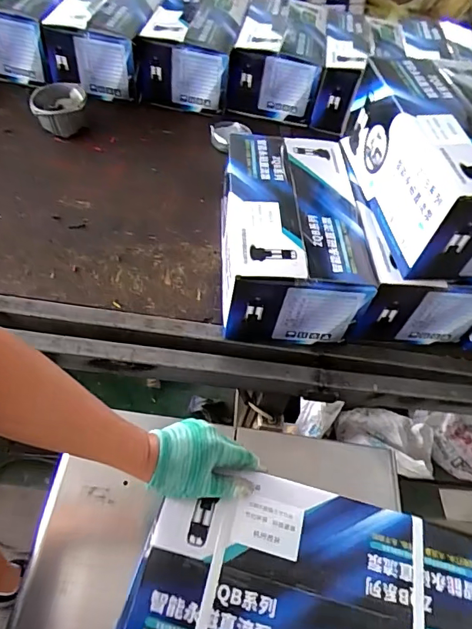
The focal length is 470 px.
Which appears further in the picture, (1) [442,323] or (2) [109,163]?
(2) [109,163]

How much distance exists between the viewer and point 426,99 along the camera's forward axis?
0.77m

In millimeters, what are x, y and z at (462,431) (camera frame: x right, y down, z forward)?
(722, 374, 1489)

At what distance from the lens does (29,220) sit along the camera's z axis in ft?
3.13

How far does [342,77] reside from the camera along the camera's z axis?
46.99 inches

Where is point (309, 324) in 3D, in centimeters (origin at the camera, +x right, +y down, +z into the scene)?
(12.6, 1.8, 80.6)

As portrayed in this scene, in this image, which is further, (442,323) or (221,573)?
(442,323)

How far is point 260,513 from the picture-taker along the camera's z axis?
0.56 meters

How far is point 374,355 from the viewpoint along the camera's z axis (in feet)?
2.89

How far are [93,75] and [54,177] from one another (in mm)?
310

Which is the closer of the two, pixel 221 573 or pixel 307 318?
pixel 221 573

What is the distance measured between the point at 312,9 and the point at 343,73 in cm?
29.7

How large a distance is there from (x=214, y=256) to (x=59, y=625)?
0.90m

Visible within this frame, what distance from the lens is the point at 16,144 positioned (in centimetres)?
109.7

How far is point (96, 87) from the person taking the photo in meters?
1.18

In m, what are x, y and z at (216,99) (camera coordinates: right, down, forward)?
(-0.051, -0.561, 1.217)

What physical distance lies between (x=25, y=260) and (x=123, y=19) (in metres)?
0.73

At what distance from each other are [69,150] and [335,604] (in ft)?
3.42

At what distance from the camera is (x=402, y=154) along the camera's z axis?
0.75 meters

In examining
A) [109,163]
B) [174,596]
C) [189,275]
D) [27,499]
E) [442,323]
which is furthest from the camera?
[27,499]

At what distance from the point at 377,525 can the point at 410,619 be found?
0.10 metres

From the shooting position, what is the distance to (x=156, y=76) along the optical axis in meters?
1.17

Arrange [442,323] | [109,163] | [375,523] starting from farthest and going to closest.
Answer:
1. [109,163]
2. [442,323]
3. [375,523]
